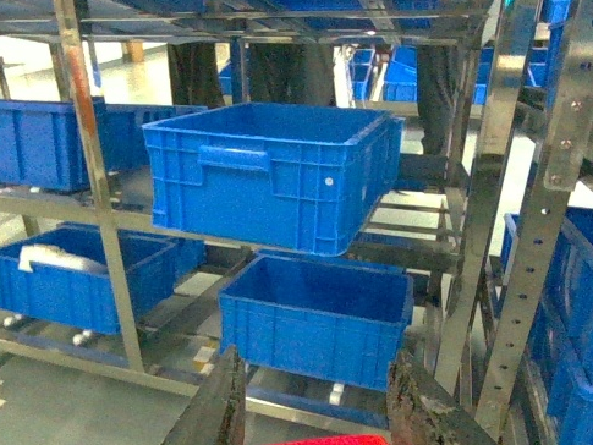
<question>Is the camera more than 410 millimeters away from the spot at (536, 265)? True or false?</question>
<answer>true</answer>
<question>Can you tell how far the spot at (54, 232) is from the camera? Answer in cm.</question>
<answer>~154.9 centimeters</answer>
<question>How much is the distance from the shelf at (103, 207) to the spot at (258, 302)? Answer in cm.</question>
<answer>~39.1 centimeters</answer>
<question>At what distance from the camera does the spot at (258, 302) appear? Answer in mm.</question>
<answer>~1091 millimeters</answer>
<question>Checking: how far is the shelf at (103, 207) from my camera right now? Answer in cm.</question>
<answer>~92.6 centimeters</answer>
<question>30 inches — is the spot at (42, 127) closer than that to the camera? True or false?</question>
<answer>false</answer>
